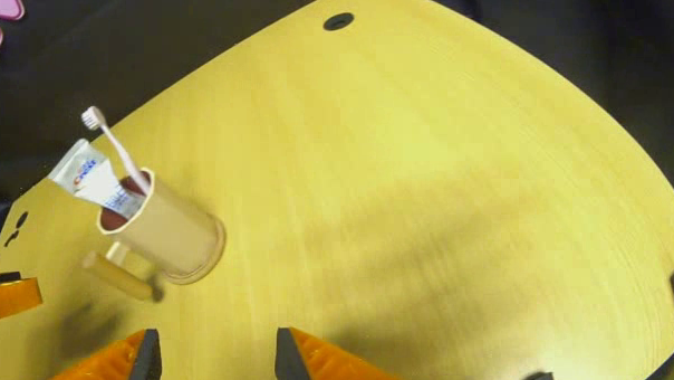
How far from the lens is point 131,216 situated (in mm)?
299

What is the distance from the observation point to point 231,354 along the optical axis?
260 mm

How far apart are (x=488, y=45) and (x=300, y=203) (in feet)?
0.972

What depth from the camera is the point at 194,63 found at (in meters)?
0.613

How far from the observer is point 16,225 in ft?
2.052

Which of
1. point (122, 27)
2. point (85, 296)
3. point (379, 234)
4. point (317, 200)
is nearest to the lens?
point (379, 234)

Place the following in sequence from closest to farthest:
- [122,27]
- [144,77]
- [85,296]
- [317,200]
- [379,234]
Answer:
[379,234] < [317,200] < [85,296] < [122,27] < [144,77]

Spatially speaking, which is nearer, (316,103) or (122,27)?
(316,103)

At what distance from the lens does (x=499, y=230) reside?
9.82 inches

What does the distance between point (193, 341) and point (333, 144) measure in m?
0.256

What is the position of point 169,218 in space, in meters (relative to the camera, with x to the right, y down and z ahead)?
(-0.147, 0.030, 0.291)

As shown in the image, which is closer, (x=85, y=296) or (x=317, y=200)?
(x=317, y=200)

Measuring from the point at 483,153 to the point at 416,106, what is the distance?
0.315 ft

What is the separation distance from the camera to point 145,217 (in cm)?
27.0

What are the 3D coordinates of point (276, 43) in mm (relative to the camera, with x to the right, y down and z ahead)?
(-88, -284, 564)

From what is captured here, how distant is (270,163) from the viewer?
0.390m

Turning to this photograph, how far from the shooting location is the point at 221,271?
1.056ft

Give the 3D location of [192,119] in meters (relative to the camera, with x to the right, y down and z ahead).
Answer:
(-0.223, -0.129, 0.521)

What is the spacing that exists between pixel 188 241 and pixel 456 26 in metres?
0.427

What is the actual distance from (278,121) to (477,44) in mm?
272

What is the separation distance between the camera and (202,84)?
58.0cm

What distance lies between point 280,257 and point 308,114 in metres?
0.199
